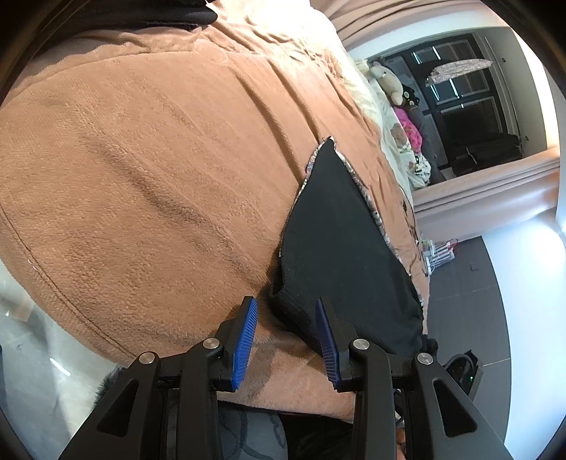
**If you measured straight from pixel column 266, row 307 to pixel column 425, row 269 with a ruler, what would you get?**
103.2 centimeters

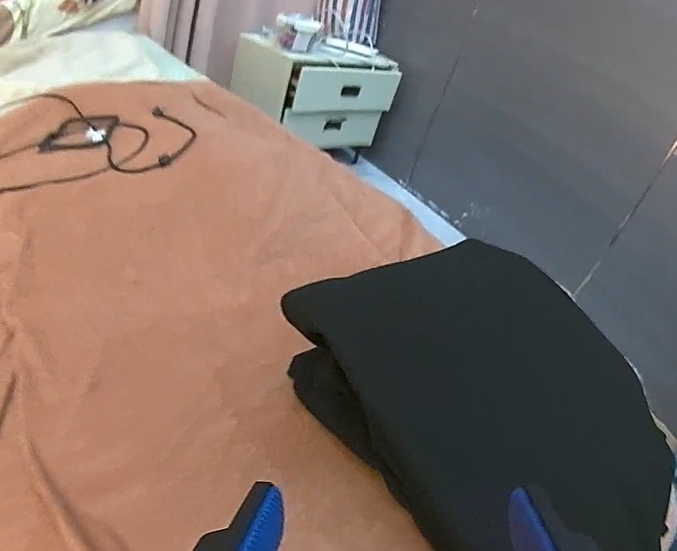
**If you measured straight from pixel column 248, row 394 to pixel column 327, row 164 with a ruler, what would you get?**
37.1 centimeters

